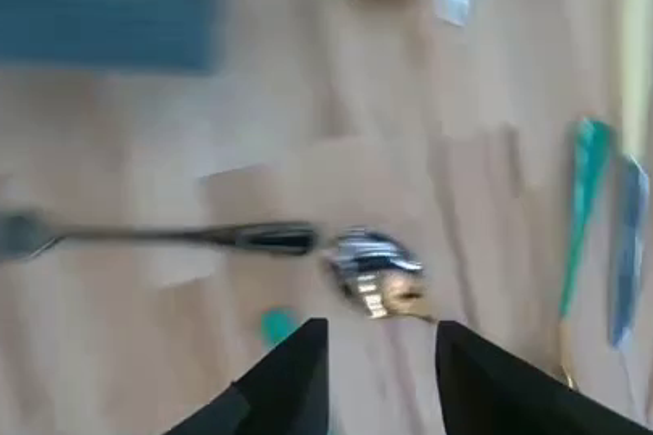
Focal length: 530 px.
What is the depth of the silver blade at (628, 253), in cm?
29.2
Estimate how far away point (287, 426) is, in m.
0.063
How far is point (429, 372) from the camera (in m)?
0.294
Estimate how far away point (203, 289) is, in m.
0.288
